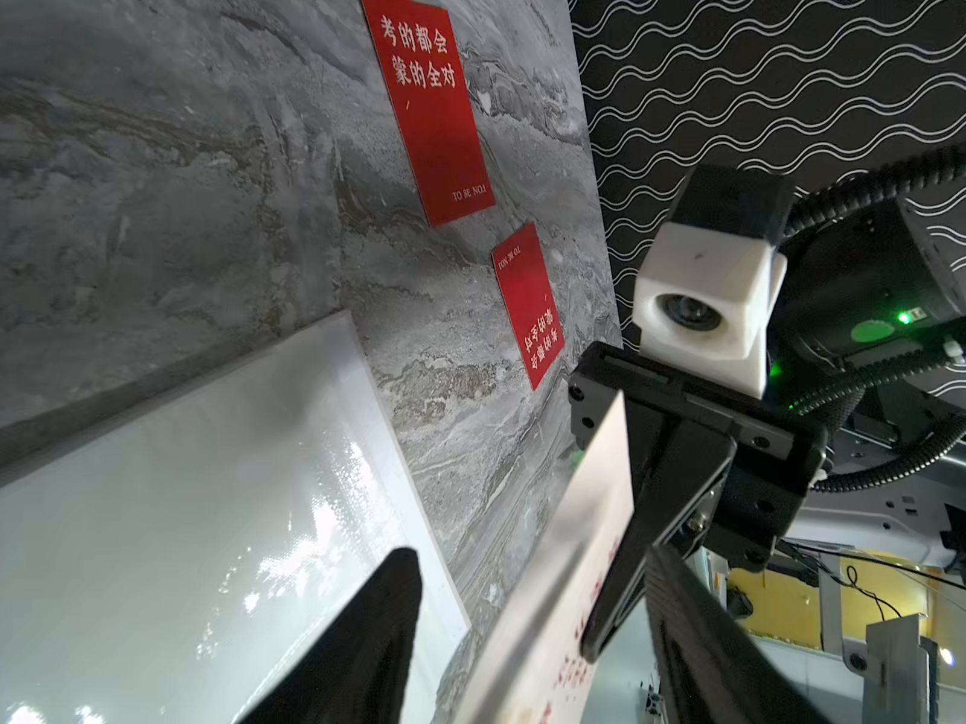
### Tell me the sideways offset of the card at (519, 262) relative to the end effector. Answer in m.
0.018 to the left

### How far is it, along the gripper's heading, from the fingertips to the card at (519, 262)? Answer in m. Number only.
0.335

